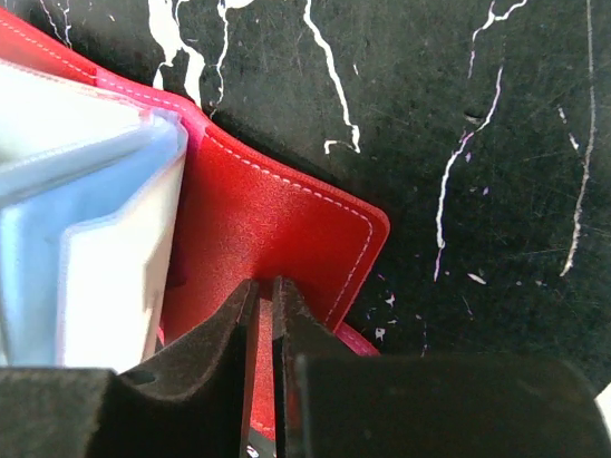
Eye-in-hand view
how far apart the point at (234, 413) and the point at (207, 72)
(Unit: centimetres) 9.0 centimetres
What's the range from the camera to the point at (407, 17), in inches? Its depth is about 4.0 inches.
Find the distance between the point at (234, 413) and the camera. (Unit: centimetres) I'd estimate 10.0 centimetres.
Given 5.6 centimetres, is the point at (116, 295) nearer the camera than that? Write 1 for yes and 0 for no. 0
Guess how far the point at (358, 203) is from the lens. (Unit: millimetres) Around 127 millimetres.
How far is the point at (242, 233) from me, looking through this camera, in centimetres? Close to 14.9 centimetres.
